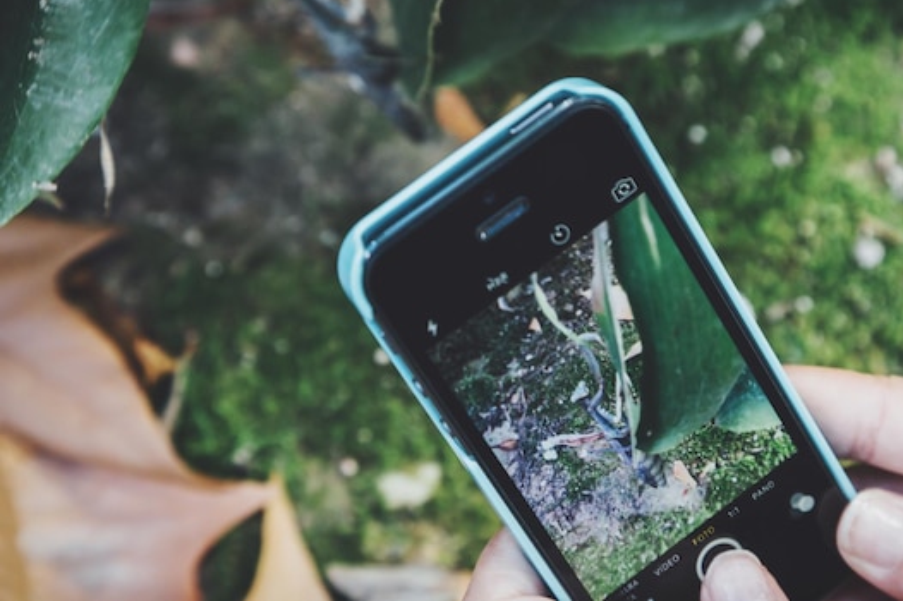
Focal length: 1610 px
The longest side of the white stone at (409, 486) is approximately 22 mm.
